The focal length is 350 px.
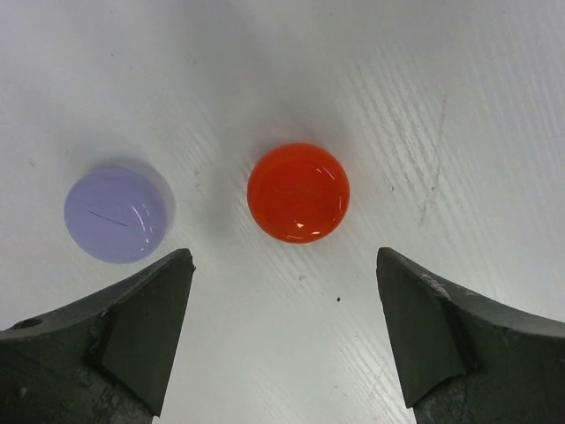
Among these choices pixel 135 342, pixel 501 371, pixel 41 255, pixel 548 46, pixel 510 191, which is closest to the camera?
pixel 501 371

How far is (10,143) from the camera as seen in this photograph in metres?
0.17

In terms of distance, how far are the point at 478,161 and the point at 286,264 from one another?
112 millimetres

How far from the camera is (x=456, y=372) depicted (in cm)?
8.1

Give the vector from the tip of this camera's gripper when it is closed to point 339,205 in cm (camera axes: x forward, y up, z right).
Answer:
(1.1, 2.2, 2.6)

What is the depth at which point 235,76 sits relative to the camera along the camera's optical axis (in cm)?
15.8

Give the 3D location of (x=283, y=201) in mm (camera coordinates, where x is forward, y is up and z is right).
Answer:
(159, 4, -2)

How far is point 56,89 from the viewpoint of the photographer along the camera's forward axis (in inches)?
6.38

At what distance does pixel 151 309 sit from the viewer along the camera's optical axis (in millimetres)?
107

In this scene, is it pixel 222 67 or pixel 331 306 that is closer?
pixel 222 67

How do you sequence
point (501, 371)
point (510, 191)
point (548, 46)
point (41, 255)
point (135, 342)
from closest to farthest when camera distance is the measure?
point (501, 371) → point (135, 342) → point (548, 46) → point (510, 191) → point (41, 255)

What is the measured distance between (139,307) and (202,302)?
0.354 feet

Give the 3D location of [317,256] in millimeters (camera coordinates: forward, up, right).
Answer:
(190, -25, 16)

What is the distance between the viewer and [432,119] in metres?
0.16

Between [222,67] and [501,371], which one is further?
[222,67]

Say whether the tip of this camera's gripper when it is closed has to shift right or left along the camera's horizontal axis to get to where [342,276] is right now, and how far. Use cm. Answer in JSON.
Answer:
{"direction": "right", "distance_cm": 3.3}

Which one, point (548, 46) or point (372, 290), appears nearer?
point (548, 46)

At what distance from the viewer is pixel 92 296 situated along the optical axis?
0.10 meters

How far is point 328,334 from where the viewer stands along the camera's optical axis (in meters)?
0.21

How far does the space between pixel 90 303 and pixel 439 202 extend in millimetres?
159

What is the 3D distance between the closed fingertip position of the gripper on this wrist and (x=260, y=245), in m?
0.04

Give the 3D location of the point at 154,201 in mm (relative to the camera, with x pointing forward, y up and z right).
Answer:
(168, 5, -65)

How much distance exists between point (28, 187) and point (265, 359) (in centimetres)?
16.6

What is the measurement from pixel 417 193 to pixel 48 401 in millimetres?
164

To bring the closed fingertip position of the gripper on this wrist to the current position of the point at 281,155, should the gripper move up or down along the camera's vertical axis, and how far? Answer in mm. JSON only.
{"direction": "up", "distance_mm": 44}

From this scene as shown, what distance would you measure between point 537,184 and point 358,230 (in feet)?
0.30

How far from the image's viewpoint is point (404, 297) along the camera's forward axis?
0.12 m
